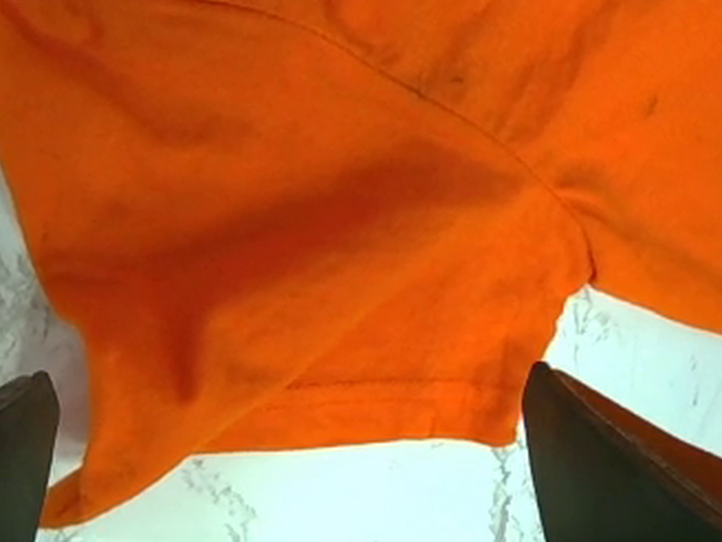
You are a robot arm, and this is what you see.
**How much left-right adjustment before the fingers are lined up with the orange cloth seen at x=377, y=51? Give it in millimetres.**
24 millimeters right

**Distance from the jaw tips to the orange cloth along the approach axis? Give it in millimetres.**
110 millimeters

